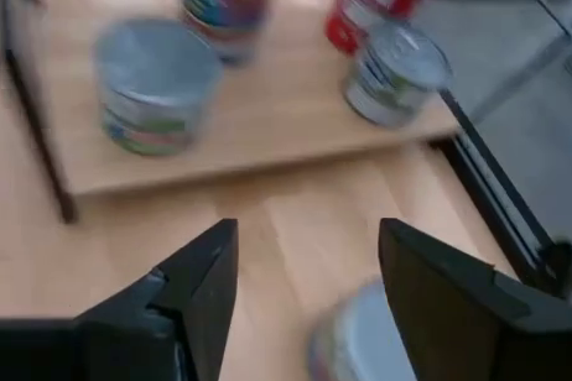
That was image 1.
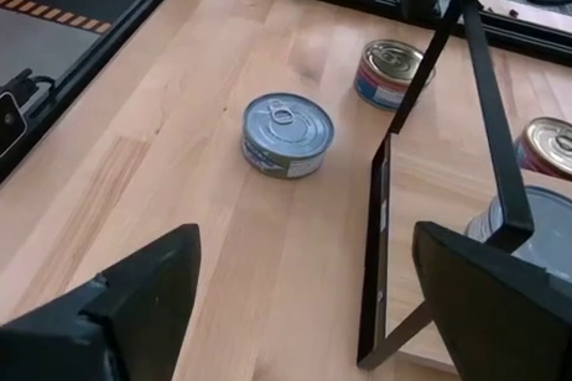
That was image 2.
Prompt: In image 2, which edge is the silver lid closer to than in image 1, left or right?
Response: Right

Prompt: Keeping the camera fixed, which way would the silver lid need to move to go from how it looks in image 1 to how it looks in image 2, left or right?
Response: Right

